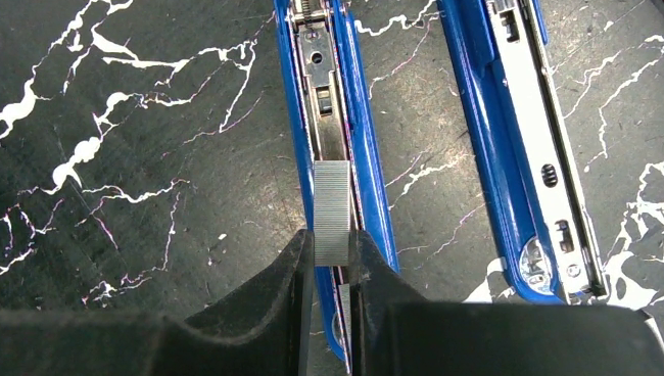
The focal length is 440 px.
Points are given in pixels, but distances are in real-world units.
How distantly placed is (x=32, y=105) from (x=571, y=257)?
0.762 feet

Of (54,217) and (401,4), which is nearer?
(401,4)

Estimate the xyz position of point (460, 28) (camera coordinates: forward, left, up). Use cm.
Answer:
(17.1, -5.0, 6.3)

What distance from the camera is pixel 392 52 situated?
18.3 centimetres

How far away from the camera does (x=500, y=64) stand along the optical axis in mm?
155

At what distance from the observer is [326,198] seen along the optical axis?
147 millimetres

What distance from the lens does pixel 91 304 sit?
21.0cm

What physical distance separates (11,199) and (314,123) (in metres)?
0.147

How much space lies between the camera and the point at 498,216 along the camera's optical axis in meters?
0.181

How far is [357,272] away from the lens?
102 mm

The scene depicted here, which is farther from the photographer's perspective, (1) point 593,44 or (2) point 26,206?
(2) point 26,206

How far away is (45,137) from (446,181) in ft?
0.581

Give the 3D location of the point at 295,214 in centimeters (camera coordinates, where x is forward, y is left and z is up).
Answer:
(19.6, 1.6, -1.1)

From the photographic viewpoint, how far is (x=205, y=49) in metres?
0.189

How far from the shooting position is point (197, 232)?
0.659 feet

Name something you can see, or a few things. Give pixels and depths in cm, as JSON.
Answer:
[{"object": "stapler", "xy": [325, 91], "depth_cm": 16.3}]

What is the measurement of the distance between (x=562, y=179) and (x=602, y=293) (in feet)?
0.145
